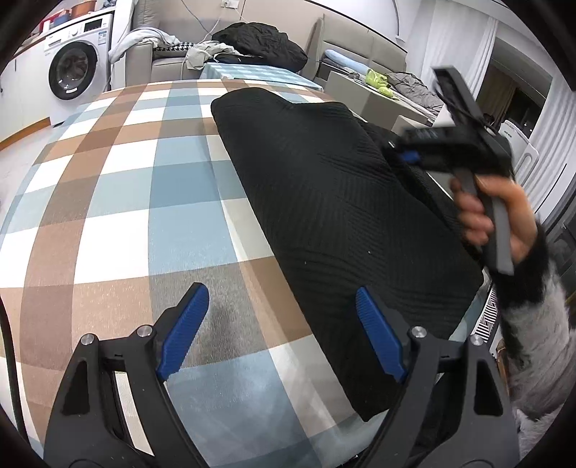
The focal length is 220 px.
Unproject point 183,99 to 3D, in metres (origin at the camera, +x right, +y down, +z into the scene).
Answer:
(-0.212, -0.268, 0.386)

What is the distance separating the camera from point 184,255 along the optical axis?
0.540 feet

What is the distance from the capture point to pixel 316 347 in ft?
0.46

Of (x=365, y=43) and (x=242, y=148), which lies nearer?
(x=242, y=148)

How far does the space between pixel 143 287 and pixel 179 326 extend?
0.269 feet

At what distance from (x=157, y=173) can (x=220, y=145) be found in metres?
0.10

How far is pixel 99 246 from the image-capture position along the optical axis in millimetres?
143

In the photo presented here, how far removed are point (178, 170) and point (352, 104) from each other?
95.1 cm

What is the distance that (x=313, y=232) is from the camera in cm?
17.0

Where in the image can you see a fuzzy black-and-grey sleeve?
[536,324]

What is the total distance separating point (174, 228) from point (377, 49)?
4.11 m

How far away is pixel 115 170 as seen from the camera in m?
0.20

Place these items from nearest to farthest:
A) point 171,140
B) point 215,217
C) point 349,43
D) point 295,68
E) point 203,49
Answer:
point 215,217, point 171,140, point 203,49, point 295,68, point 349,43

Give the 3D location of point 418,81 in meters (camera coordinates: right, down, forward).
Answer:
(1.900, -1.980, 2.143)

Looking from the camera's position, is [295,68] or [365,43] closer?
[295,68]

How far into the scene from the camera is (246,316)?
0.14m

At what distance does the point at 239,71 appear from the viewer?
109.1 centimetres

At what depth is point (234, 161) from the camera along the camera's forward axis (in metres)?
0.24
